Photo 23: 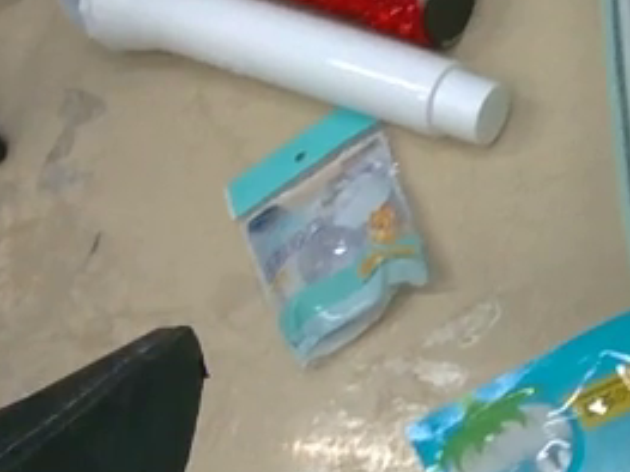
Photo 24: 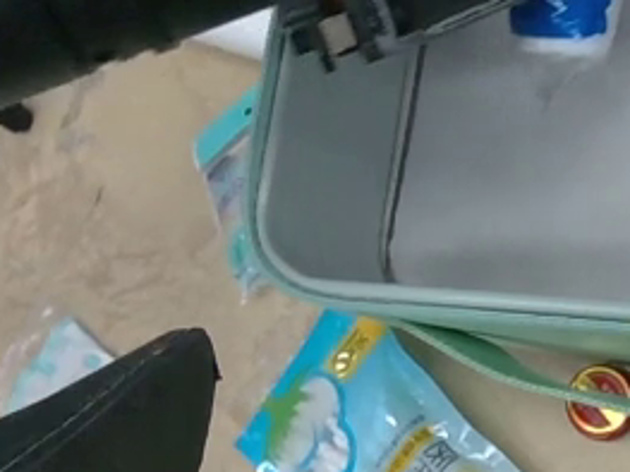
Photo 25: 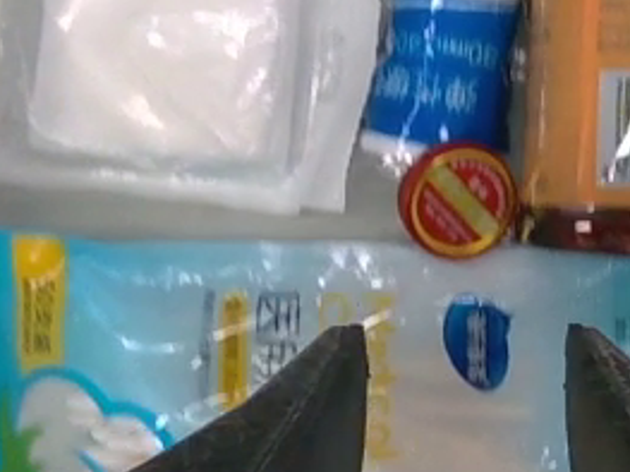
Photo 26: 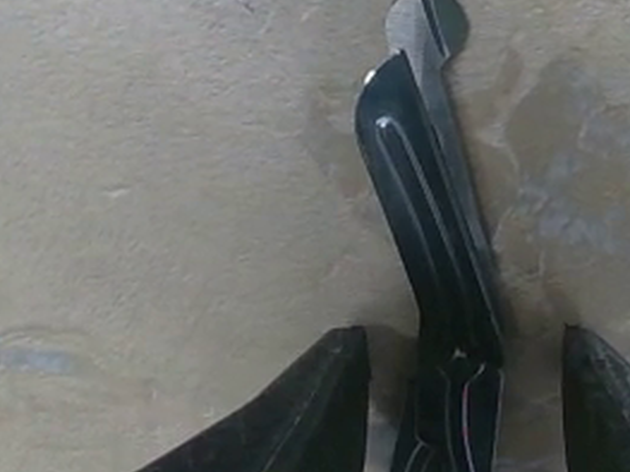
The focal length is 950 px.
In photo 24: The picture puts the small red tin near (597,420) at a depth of 31.1 centimeters.
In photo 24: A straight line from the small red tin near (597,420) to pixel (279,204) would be 13.3 centimeters long.
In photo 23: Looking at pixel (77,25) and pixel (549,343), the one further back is pixel (77,25).
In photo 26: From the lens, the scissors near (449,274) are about 14.1 centimeters away.
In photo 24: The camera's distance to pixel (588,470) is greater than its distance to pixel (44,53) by 5.5 centimeters.
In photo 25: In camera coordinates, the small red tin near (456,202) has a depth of 20.0 centimeters.
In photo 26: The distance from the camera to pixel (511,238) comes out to 14.1 centimeters.
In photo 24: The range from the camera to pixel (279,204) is 33.7 centimeters.
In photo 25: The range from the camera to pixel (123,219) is 25.1 centimeters.
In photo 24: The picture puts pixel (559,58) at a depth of 28.3 centimeters.
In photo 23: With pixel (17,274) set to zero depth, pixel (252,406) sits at -9.2 centimeters.
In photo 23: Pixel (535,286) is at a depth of 33.6 centimeters.
